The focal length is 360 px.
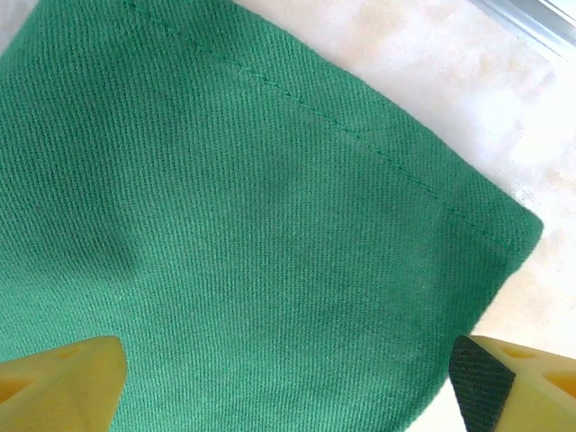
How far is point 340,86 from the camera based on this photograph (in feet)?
0.34

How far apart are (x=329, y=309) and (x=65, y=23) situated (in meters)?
0.12

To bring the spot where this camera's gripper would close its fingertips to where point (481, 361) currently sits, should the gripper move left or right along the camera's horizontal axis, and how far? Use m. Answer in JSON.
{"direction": "right", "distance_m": 0.044}

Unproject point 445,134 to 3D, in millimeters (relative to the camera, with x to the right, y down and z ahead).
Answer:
(47, -25, 104)

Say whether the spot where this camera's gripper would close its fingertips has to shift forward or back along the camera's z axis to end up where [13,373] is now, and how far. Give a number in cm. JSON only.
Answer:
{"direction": "back", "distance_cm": 2.3}

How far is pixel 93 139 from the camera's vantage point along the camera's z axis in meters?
0.11

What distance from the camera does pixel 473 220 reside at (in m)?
0.11

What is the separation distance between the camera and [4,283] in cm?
11.6

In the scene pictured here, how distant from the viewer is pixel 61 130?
0.355 feet

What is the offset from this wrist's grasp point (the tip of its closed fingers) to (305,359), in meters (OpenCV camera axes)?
(0.005, 0.012, 0.027)

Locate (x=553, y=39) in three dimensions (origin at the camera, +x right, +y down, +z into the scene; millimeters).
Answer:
(73, -50, 96)

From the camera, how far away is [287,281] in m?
0.12

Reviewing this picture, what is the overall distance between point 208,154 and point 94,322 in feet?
0.23

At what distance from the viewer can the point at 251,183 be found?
110 millimetres

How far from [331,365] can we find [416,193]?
64 mm

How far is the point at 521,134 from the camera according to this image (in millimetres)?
103

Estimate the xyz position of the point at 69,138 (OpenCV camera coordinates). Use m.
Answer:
(-0.068, -0.025, 0.109)

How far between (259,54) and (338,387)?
0.363 ft

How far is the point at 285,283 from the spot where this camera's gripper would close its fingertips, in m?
0.03

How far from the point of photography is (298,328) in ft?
0.39

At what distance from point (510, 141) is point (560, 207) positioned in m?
0.03

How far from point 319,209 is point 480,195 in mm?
49
